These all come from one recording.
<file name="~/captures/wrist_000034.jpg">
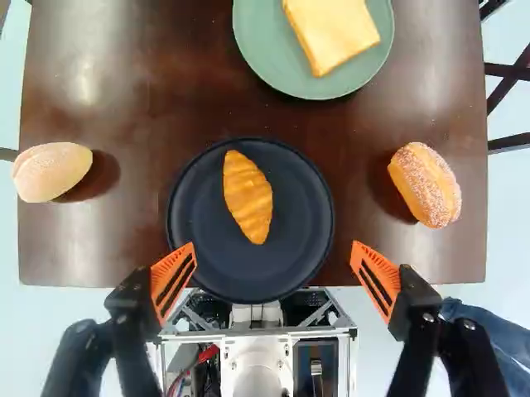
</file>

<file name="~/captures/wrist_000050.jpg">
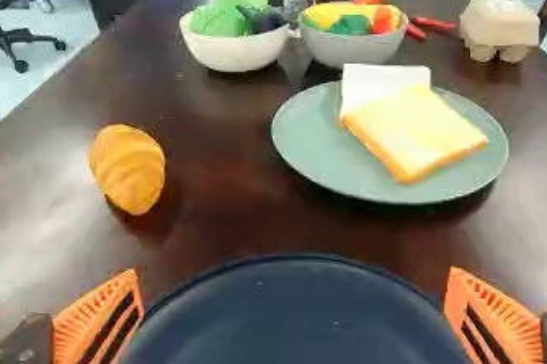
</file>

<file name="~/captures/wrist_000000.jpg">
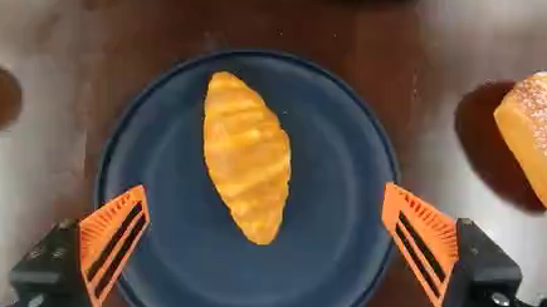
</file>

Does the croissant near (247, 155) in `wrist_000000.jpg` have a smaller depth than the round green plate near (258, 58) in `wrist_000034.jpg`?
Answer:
Yep.
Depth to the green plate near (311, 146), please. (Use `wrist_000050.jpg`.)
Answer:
Around 43.3 cm.
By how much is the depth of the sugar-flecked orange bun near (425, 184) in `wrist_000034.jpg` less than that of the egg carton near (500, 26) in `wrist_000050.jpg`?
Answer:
30.9 cm.
